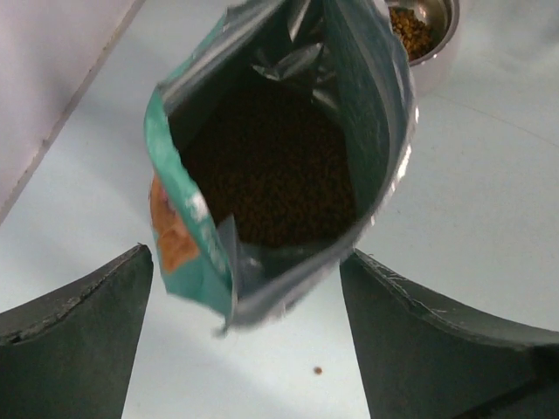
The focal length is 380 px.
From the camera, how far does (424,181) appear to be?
1.499ft

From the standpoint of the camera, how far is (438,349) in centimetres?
7.5

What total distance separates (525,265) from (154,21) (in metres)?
0.591

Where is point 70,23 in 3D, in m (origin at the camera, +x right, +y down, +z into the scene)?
(-0.298, -0.265, 0.507)

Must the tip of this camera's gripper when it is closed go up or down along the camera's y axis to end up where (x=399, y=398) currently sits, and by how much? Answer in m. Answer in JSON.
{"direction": "down", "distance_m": 0.028}

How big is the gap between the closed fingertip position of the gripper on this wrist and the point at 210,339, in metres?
0.353

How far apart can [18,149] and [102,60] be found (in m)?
0.189

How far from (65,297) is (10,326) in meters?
0.021

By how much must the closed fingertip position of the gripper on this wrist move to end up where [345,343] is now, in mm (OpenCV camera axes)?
(90, 137, 291)

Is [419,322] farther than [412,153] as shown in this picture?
No

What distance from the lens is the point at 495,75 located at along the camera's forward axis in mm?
466

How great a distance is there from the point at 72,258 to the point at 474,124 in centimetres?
55.5

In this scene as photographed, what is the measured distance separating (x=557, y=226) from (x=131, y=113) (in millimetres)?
553

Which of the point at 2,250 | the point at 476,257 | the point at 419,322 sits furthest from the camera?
the point at 2,250

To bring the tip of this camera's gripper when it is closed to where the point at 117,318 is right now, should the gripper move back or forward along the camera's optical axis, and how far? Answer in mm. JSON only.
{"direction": "back", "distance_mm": 41}

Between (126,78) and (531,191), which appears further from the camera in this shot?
(126,78)

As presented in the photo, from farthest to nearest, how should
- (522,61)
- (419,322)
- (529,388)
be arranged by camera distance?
(522,61)
(419,322)
(529,388)

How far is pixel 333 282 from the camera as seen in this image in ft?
1.488

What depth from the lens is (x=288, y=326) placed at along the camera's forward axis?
45.2 centimetres

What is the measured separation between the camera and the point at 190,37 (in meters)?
0.544

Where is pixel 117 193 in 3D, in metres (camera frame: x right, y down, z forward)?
(-0.232, -0.023, 0.518)

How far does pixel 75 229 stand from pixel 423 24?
53.5 cm

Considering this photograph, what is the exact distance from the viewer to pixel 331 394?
43.3 centimetres

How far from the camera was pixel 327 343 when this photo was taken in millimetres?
443

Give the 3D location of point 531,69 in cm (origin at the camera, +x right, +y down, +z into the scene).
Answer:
(29.3, -16.4, 46.2)

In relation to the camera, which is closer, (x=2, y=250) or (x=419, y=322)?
(x=419, y=322)

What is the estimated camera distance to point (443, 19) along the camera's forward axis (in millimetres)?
448
